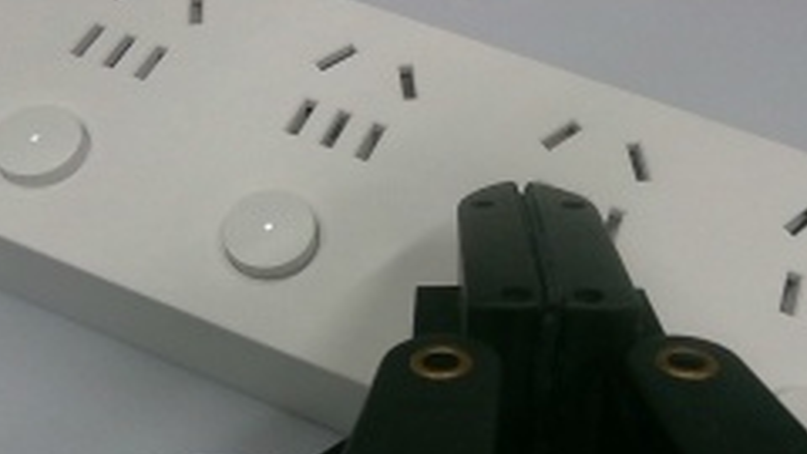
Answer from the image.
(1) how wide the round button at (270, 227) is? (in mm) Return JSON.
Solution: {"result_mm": 14}
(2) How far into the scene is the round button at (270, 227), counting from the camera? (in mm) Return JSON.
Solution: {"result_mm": 113}
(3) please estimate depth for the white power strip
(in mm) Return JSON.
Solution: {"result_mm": 121}
